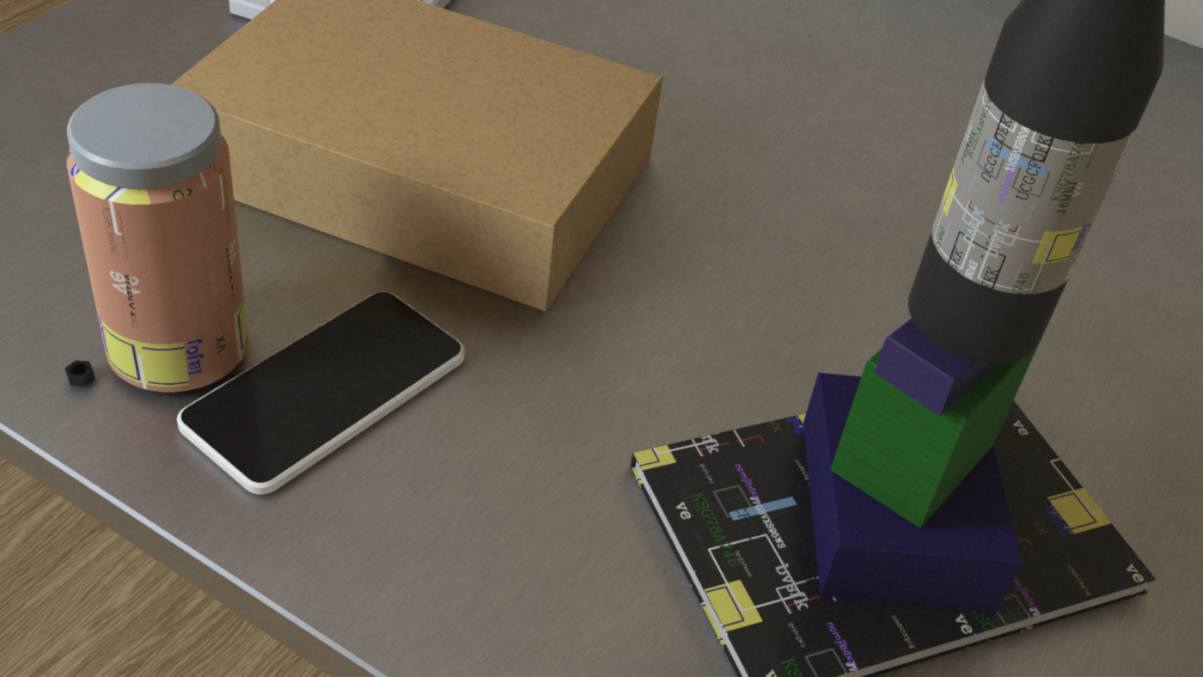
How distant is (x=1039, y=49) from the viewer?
0.492m

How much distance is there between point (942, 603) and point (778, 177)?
35.8 cm

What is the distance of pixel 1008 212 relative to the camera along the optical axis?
53.1 cm

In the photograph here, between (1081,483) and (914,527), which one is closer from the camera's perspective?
(914,527)

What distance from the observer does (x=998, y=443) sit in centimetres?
74.4

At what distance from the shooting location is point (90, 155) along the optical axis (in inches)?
24.51

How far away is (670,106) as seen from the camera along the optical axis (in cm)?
97.0

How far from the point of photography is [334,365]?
74.0 cm

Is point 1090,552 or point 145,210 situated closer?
point 145,210

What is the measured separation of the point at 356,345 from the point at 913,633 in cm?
33.2

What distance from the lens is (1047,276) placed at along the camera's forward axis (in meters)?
0.551

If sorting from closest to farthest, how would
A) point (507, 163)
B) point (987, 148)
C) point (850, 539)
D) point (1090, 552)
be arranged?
point (987, 148) < point (850, 539) < point (1090, 552) < point (507, 163)

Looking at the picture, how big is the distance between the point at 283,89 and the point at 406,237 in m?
0.121

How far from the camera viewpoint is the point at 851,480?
655mm

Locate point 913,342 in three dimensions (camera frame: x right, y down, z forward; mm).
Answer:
(135, 2, 587)

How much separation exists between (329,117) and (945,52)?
0.508 metres

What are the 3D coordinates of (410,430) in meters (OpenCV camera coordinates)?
(-0.101, 0.049, 0.723)
